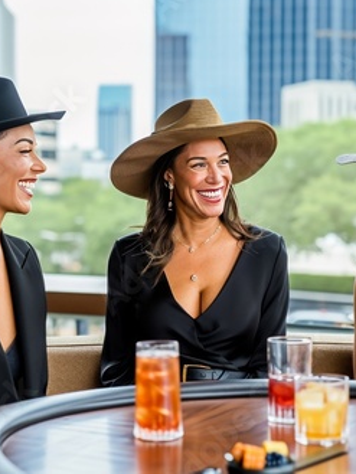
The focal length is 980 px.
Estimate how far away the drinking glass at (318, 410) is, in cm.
154.9
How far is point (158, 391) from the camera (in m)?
1.577
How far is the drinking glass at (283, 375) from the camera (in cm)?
169.5
